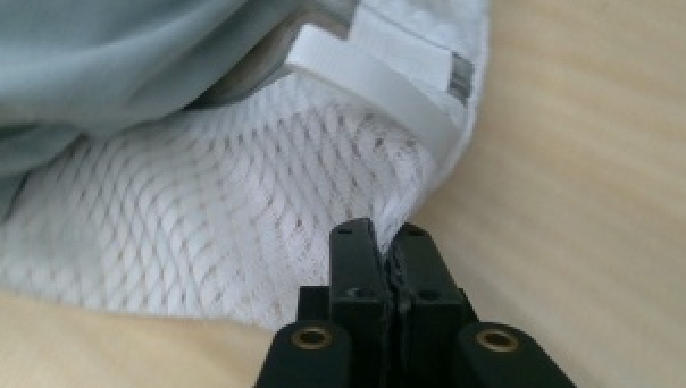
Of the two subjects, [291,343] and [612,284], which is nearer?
[291,343]

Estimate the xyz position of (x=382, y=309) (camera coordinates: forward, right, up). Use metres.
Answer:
(0.074, 0.006, -0.017)

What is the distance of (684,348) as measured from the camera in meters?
0.12

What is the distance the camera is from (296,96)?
134 millimetres

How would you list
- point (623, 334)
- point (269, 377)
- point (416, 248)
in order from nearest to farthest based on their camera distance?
point (269, 377)
point (416, 248)
point (623, 334)

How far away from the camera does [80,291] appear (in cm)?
11.2

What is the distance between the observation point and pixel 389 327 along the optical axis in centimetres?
7.7

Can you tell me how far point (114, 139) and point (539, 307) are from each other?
0.12 m

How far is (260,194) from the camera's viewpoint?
12.3 cm

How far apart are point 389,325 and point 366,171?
0.154 feet

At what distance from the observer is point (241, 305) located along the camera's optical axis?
0.10m

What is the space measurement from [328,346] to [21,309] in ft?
0.31

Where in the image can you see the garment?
(17, 53)

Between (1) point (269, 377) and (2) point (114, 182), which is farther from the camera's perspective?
(2) point (114, 182)

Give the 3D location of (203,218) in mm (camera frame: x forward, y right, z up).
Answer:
(119, -34, -6)

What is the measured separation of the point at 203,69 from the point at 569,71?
11.2 centimetres

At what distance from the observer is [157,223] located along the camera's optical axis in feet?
0.39

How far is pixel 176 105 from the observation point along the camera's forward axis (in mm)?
138
